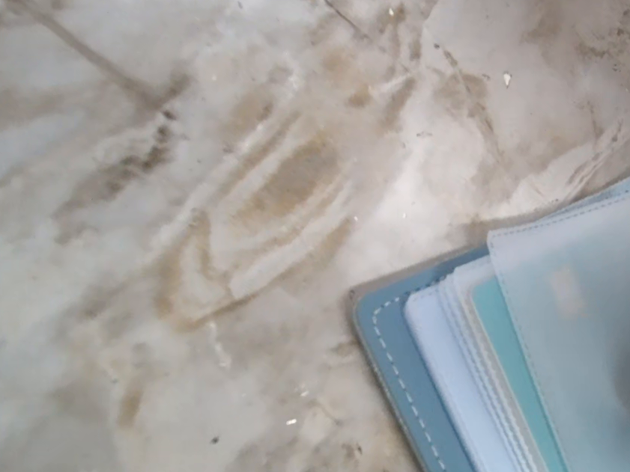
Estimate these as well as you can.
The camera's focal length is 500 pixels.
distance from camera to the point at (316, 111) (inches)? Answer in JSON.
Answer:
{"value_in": 5.0}
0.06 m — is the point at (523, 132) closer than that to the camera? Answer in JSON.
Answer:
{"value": false}
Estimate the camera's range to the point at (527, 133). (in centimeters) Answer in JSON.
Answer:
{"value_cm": 14.2}
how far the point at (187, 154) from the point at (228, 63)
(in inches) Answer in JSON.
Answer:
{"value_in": 0.9}
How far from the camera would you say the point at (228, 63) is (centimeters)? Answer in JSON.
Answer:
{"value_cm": 12.7}
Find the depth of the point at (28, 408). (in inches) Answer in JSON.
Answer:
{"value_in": 3.6}
